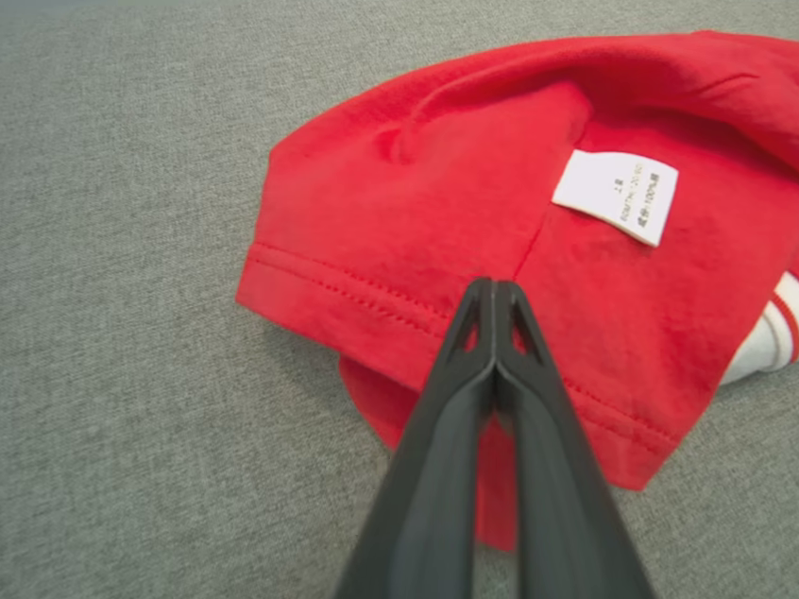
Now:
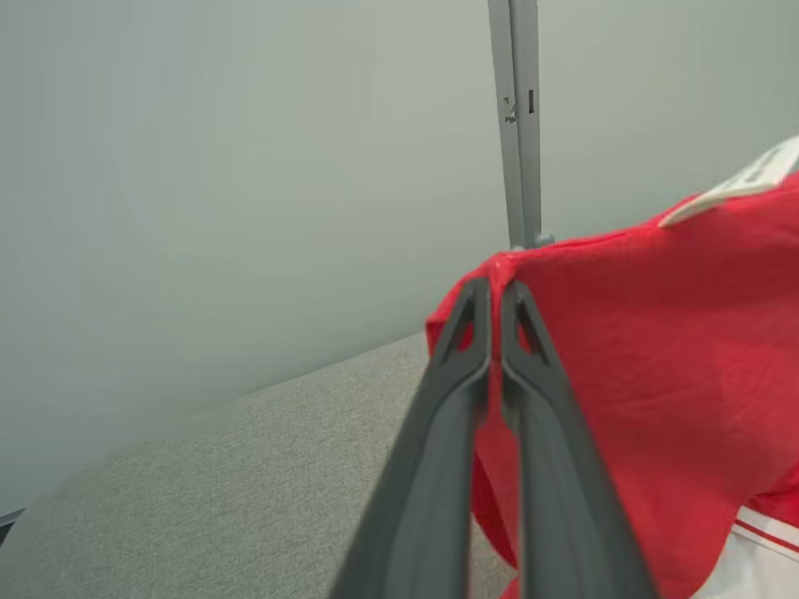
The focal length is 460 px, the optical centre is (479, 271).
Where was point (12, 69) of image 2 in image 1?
out of view
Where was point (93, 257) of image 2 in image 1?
out of view
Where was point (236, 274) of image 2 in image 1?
out of view
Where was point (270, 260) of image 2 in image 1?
out of view
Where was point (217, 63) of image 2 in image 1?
out of view
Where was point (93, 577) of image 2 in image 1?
out of view
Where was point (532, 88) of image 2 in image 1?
out of view
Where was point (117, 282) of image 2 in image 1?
out of view
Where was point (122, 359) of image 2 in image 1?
out of view
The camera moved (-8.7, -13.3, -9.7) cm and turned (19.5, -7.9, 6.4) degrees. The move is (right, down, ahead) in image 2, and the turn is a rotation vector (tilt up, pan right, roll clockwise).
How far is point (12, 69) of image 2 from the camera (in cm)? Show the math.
Same point in image 1: out of view, so can't triangulate
Depth by eye: about 36.5 cm
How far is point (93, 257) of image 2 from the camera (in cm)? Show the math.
Same point in image 1: out of view, so can't triangulate
Depth by eye: about 46.9 cm
